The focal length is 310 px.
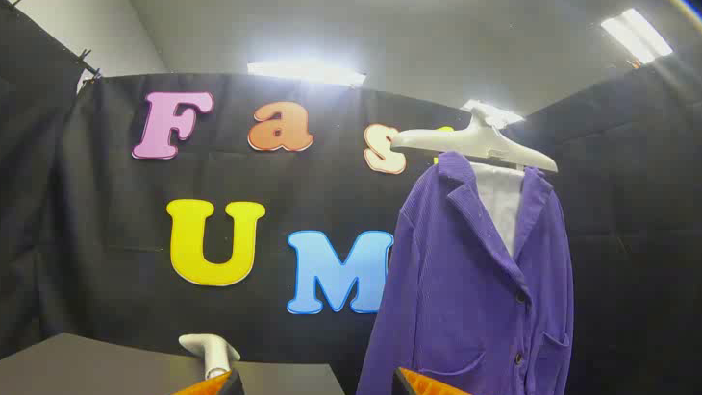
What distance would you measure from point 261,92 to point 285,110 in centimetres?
13.0

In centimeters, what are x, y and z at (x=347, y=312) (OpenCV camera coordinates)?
(-0.5, 42.5, 95.5)

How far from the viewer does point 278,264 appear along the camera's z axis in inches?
36.80

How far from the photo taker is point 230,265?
0.884 metres

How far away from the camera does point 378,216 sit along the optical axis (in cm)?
109.7

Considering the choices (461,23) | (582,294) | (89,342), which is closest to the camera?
(89,342)

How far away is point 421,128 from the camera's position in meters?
1.317

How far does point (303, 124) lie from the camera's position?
1.120 meters

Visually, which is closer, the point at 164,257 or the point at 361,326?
the point at 164,257

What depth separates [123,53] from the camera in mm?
1414

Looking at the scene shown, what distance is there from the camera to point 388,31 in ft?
7.231

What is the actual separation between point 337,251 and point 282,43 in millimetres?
2246

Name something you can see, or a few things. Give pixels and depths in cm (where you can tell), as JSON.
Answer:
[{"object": "white hanger", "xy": [478, 141]}, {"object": "desk", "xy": [96, 379], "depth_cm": 25.2}]

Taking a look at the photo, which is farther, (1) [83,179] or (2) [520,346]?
(1) [83,179]

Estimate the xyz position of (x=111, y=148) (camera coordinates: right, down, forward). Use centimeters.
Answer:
(-80.6, -23.3, 84.8)

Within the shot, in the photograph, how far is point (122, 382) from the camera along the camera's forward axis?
26.9 centimetres

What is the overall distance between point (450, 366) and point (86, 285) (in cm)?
102.2

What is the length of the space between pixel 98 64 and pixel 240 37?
1.350 metres
